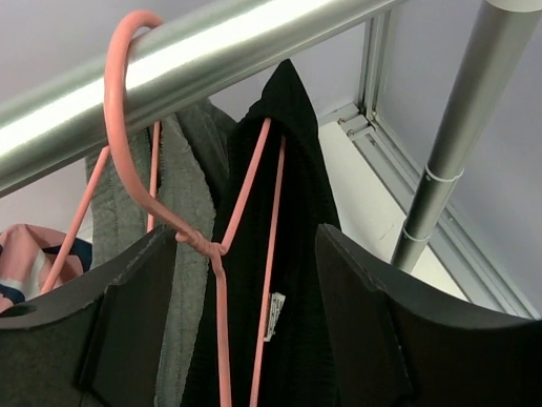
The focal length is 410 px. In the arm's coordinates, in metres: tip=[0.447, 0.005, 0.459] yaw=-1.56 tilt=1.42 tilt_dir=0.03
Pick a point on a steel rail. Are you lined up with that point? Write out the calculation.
Steel rail: pixel (255, 24)
Going straight down, the gripper lands at: (287, 326)
Offset right in the image ≈ 0.016 m, ignoring height (the point only appears left of the landing spot because of the viewpoint)
Offset up in the image ≈ 0.025 m
Image right, in the arm's axes = (cos(yaw), sin(yaw)) = (cos(-1.56), sin(-1.56)) = (0.011, -1.000)
Image up, in the arm's axes = (-sin(yaw), cos(yaw)) = (1.000, 0.011)
Move = offset right · image right + offset up · image up = 0.016 · (0.011, -1.000) + 0.025 · (1.000, 0.011) = (0.025, -0.016) m
Goal = tip + move = (0.447, 0.005) + (0.025, -0.016) = (0.472, -0.011) m
Distance to move = √(0.025² + (-0.016)²) = 0.030 m
Lined up (within 0.02 m)? 0.030 ≥ 0.02, so no
